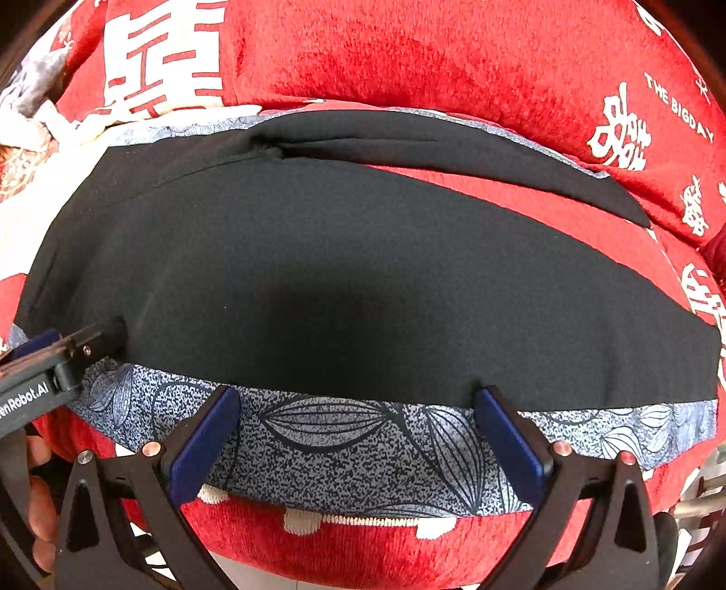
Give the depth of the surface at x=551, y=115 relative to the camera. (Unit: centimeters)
It's 28.1 centimeters away.
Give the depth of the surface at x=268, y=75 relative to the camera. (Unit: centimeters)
It's 30.8 centimeters away.
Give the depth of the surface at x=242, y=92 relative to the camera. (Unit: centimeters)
It's 32.9 centimeters away.
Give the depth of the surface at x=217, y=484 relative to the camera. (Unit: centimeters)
It's 10.8 centimeters away.
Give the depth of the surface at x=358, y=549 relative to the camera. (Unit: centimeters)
It's 9.5 centimeters away.
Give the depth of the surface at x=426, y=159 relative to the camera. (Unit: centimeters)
It's 18.7 centimeters away.
